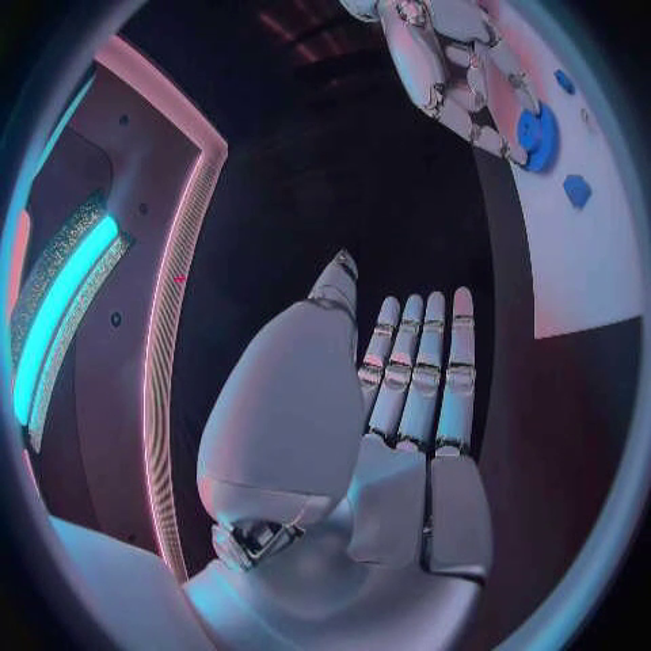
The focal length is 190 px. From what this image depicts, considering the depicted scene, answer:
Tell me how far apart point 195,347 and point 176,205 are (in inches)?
35.01

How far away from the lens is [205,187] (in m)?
1.13

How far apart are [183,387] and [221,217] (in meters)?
0.99

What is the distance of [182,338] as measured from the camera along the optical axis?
1.10 m

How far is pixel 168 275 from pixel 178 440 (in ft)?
3.23

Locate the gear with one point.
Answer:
(536,136)

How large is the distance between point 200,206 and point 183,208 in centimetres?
13.5

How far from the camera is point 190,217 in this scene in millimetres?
1096

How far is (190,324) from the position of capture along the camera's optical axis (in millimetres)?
1062

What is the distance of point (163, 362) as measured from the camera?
107.3 cm

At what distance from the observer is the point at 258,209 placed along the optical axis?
92.3 cm

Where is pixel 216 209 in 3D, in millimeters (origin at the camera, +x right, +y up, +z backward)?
(-843, 704, -1135)

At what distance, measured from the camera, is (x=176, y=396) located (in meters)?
1.07

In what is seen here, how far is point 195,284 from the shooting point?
109.4 cm

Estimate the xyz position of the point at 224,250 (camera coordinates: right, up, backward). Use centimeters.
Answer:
(-64.0, 37.4, -99.8)
